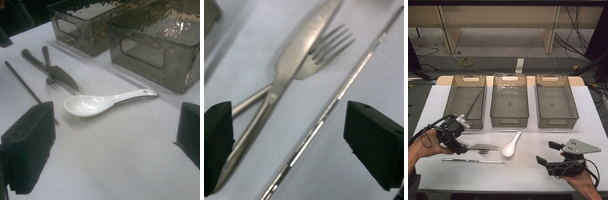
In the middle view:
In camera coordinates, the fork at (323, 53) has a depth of 182mm.
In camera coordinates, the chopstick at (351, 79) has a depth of 186mm.
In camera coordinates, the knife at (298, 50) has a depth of 177mm.
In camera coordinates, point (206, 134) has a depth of 62mm.
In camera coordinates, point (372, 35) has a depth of 190mm.
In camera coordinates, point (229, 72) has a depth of 169mm.
